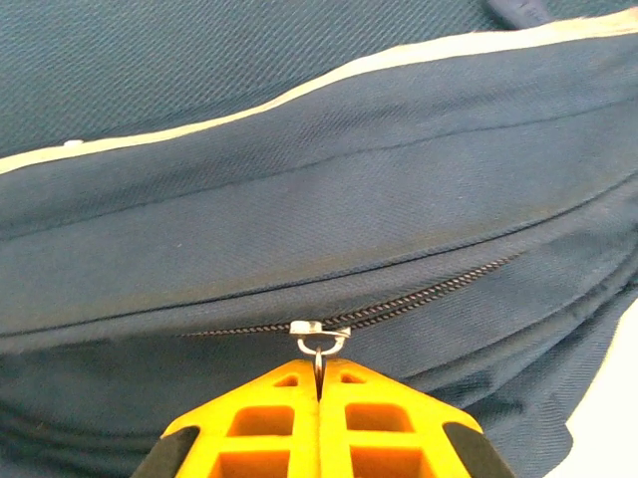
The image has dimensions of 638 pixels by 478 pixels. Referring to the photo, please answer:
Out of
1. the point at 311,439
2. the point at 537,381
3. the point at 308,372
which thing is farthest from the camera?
the point at 537,381

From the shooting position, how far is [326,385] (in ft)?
0.251

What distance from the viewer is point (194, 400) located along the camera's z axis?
0.123m

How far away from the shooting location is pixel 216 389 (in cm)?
12.2

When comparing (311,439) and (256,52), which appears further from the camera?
(256,52)

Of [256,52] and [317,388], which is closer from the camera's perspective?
[317,388]

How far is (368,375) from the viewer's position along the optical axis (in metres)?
0.081

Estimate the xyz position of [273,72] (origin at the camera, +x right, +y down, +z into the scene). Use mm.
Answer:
(-11, -46, 107)

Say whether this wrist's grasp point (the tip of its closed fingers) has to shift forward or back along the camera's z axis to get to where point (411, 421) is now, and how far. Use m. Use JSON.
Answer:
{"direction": "back", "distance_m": 0.028}

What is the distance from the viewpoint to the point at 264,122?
0.334 feet

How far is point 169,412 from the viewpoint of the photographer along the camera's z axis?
12.4 cm

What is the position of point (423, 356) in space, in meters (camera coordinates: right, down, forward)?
(0.033, 0.035, 0.118)

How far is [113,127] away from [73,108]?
1.2cm

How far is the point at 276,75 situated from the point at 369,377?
81 mm

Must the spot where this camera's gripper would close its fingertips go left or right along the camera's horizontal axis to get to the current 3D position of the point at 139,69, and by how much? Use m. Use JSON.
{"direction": "left", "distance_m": 0.050}

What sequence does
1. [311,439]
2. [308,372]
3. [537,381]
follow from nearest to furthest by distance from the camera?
[311,439], [308,372], [537,381]

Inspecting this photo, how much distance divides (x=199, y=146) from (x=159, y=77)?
0.023 meters

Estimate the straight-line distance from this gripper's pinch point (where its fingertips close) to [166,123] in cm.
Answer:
8.0

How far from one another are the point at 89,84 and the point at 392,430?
114 mm

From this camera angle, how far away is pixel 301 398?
72mm

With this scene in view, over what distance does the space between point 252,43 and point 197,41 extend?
1.5 centimetres

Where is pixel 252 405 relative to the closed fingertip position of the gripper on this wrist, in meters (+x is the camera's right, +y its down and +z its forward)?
(-0.013, -0.004, -0.022)

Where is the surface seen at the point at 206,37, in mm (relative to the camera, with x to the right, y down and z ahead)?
(-30, -55, 106)

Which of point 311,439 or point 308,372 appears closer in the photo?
point 311,439

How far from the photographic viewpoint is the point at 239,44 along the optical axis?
106mm

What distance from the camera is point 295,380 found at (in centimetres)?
8.1
